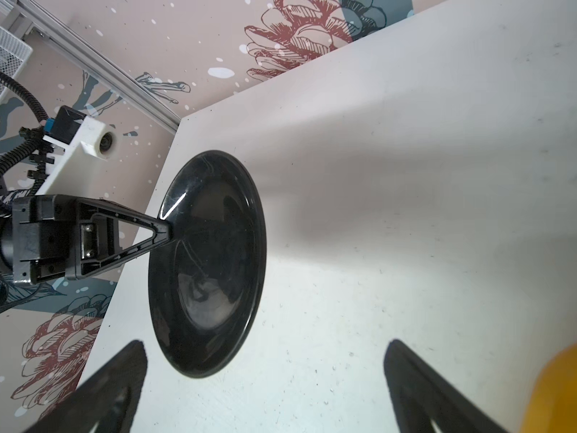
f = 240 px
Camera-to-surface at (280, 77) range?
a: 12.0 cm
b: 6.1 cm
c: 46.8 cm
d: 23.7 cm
c
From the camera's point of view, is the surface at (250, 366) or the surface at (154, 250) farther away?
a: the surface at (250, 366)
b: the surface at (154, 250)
a
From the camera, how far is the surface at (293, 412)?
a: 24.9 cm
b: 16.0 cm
a
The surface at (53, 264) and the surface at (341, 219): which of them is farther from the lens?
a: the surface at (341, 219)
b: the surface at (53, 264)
a
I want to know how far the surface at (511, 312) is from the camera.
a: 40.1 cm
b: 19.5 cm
b
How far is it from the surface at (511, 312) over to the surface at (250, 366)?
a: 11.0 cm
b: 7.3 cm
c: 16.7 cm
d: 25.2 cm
d
